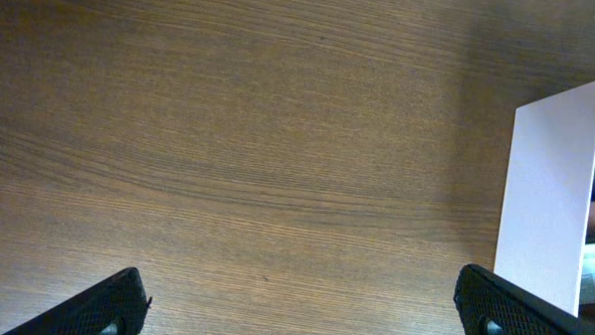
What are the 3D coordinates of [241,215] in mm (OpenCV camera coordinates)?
(-53, 46, 316)

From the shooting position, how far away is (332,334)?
30.9 cm

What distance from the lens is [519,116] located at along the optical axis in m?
0.318

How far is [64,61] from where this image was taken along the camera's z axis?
1.065ft

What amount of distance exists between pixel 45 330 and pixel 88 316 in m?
0.011

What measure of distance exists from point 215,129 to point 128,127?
85 millimetres

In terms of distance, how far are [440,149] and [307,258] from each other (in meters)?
0.171

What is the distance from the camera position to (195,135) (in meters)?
0.321

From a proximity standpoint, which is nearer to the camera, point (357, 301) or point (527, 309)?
point (527, 309)

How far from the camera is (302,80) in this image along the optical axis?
0.327 meters

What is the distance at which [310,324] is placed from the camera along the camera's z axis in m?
0.309

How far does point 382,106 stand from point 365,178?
7.5 centimetres

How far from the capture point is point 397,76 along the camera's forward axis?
32.9 centimetres

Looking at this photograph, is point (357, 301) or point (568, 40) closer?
point (357, 301)

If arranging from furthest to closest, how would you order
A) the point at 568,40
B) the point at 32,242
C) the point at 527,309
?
the point at 568,40, the point at 32,242, the point at 527,309

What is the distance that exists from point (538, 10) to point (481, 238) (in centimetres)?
24.9

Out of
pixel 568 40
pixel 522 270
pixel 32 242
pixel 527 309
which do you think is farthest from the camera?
pixel 568 40

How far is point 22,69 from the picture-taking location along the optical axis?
12.73 inches

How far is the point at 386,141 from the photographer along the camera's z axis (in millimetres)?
324

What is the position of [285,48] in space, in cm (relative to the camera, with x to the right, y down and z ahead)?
(-1.1, -11.9, 32.9)

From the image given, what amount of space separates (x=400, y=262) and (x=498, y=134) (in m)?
0.164

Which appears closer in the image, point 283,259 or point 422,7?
point 283,259

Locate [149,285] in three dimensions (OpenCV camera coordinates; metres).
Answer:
(-0.140, 0.111, 0.309)
